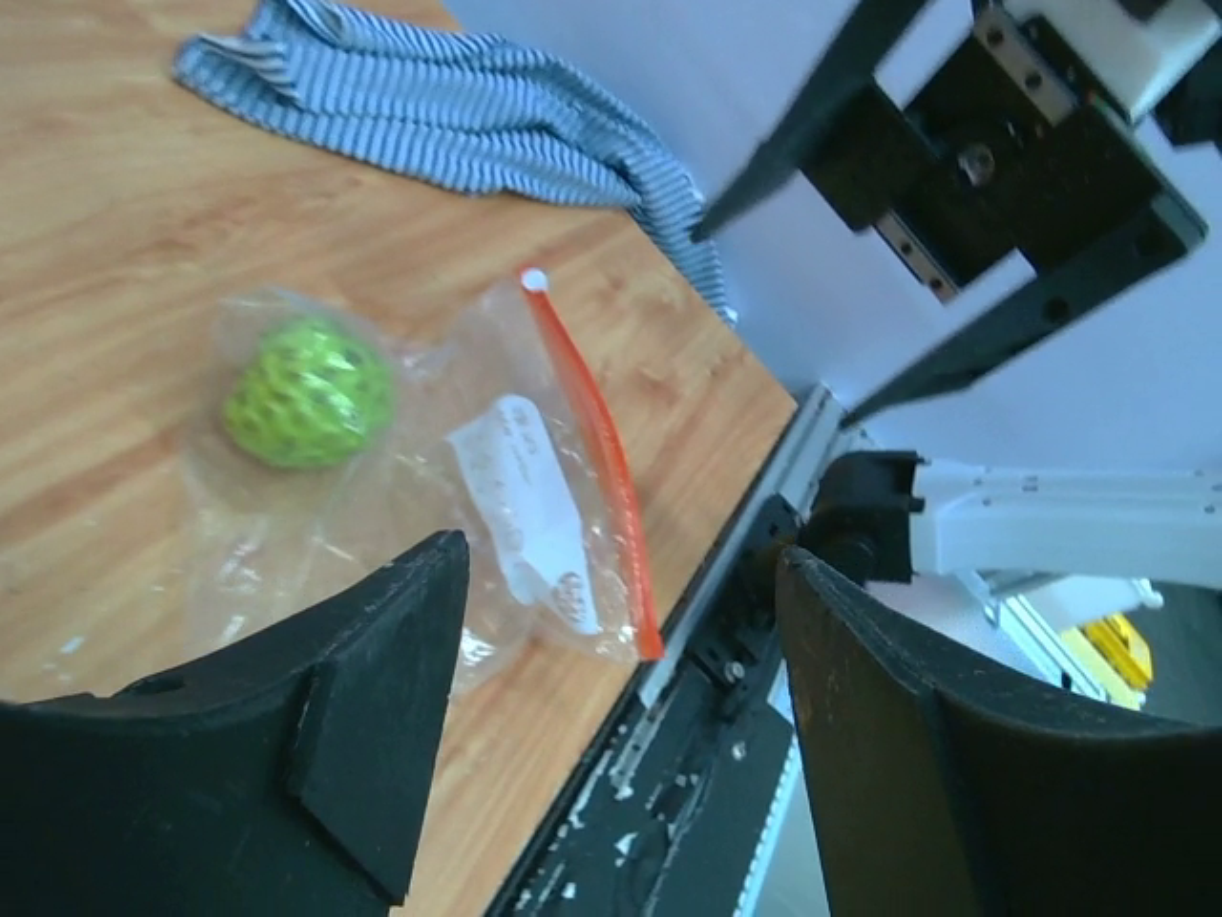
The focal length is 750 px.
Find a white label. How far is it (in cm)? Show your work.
Location: (510, 469)
Opposite edges: (487, 411), (576, 631)
Size in pixels = √((576 − 487)² + (631 − 411)²) = 237 px
True size ≈ 12.4 cm
Distance from the camera = focal length × true size / size in pixels = 750 × 12.4 / 237 = 39.2 cm
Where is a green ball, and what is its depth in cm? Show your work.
Location: (312, 402)
Opposite edges: (273, 466), (355, 336)
Size in pixels = √((355 − 273)² + (466 − 336)²) = 154 px
True size ≈ 7.4 cm
Distance from the camera = focal length × true size / size in pixels = 750 × 7.4 / 154 = 36.0 cm
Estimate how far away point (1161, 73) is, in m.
0.233
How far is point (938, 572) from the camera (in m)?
0.459
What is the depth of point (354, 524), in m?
0.398
